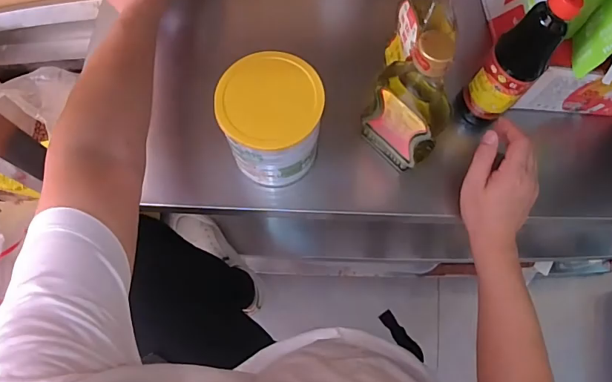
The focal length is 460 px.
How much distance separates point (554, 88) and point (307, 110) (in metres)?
0.322

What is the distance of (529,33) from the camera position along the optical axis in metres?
0.396

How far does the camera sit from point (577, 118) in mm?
580

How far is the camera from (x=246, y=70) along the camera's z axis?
41.7cm

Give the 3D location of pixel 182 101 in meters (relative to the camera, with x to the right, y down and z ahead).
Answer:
(-0.186, -0.134, 0.660)

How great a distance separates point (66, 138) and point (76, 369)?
204mm

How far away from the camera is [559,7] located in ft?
1.105

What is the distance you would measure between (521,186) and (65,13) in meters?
0.910

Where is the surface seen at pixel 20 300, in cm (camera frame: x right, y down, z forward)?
(-18.2, 7.0, 24.4)

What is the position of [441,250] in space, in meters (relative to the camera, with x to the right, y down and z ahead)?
(0.303, 0.133, 0.990)

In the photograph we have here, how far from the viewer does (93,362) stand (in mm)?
238

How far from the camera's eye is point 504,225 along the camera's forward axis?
1.528 ft

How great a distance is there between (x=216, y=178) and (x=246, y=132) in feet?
0.866

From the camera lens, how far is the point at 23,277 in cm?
25.9

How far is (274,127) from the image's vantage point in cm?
41.3

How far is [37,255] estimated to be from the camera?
0.268 m
